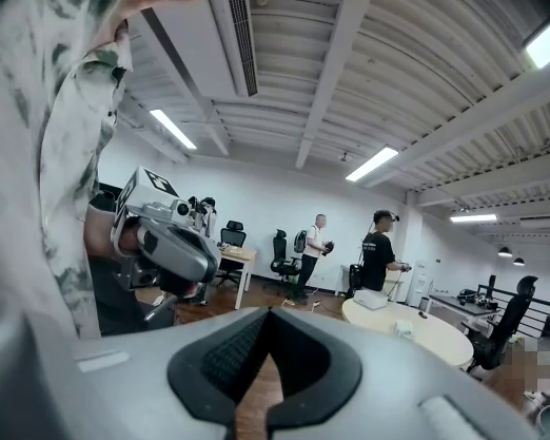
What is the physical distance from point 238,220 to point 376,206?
333.6 cm

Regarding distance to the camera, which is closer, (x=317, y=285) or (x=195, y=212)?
(x=195, y=212)

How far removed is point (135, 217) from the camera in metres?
0.13

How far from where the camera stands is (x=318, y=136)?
104.33 inches

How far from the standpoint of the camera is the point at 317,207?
3556mm

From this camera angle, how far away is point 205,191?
11.805 feet

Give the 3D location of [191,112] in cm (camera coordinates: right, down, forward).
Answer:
(-151.7, -200.1, 242.9)

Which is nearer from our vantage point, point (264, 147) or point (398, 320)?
point (398, 320)

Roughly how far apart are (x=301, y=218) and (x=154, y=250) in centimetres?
350.8

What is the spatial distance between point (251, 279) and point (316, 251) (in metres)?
1.61

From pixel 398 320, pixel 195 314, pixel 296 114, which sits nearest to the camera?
pixel 398 320

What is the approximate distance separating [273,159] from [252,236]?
1.81 metres

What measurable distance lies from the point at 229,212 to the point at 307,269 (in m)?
2.12

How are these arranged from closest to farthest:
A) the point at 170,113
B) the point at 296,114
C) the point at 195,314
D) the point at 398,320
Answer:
the point at 398,320 < the point at 195,314 < the point at 296,114 < the point at 170,113

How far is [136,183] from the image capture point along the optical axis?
0.435 feet

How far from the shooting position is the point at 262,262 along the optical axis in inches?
137.93

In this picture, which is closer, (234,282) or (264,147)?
(234,282)

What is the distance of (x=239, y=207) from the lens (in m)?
3.57

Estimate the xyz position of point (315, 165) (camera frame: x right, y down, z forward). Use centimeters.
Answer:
(92.4, -125.4, 350.2)

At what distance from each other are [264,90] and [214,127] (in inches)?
46.08

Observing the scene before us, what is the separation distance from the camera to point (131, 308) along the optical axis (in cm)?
47.3

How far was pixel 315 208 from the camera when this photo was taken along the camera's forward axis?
11.666 ft

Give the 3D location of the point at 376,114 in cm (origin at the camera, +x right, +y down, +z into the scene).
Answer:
(136.5, -143.1, 173.5)
